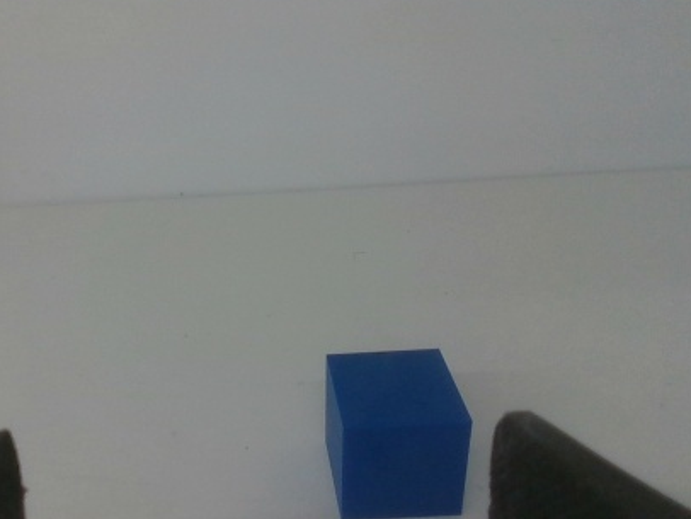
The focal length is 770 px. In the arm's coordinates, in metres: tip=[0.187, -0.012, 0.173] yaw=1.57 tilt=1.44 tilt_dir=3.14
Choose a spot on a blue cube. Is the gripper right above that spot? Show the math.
Blue cube: pixel (395, 433)
Where the gripper would land: below the image
Error right in the image ≈ 0.054 m
Error up in the image ≈ 0.140 m
Image right, in the arm's axes = (cos(yaw), sin(yaw)) = (cos(1.57), sin(1.57)) = (0.001, 1.000)
Image up, in the arm's axes = (-sin(yaw), cos(yaw)) = (-1.000, 0.001)
Move = error right * image right + error up * image up = 0.054 * (0.001, 1.000) + 0.140 * (-1.000, 0.001) = (-0.140, 0.054) m
Goal = tip + move = (0.187, -0.012) + (-0.140, 0.054) = (0.047, 0.042) m
Length of the move = sqrt((-0.140)^2 + 0.054^2) = 0.150 m
Lined up (within 0.02 m)? 0.150 >= 0.02, so no
